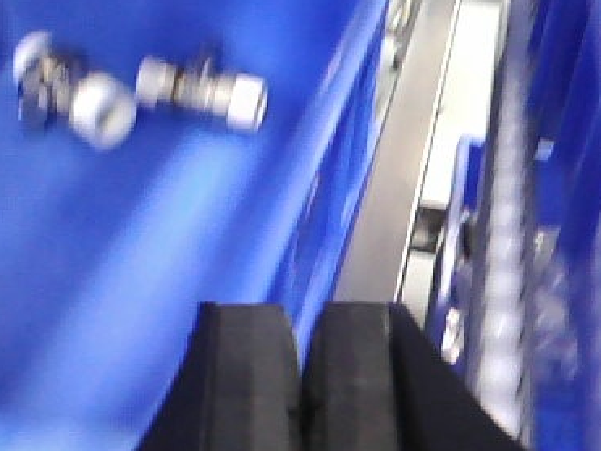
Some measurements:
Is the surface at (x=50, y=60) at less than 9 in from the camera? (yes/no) no
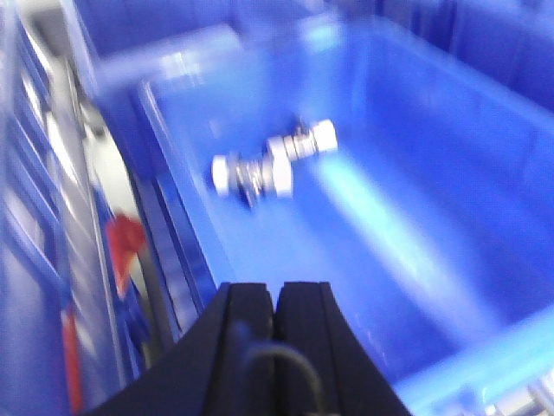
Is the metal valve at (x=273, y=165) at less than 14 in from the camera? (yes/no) no
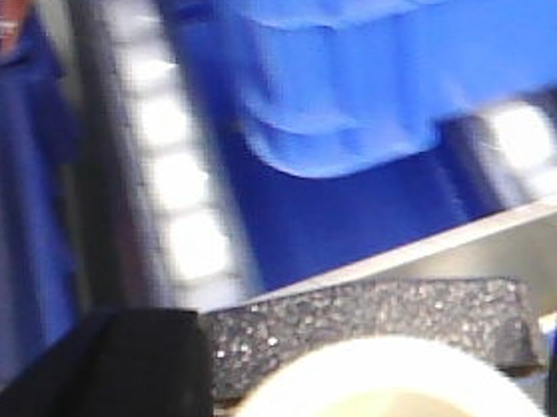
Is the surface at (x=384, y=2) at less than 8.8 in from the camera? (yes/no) no
